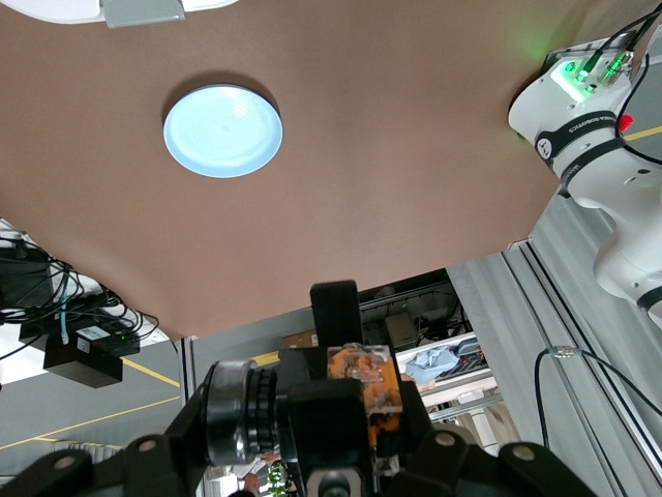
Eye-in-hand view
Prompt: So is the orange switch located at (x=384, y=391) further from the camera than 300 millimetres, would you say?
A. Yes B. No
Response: B

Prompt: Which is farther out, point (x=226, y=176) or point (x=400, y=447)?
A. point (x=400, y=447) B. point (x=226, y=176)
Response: B

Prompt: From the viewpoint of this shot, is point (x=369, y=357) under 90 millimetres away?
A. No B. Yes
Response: A

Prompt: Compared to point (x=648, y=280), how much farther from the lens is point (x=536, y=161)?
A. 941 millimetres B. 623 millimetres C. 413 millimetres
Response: C

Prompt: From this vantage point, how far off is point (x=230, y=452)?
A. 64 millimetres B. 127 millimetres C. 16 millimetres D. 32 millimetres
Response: B

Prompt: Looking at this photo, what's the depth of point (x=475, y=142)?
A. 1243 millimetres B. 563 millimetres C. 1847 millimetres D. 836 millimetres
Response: D

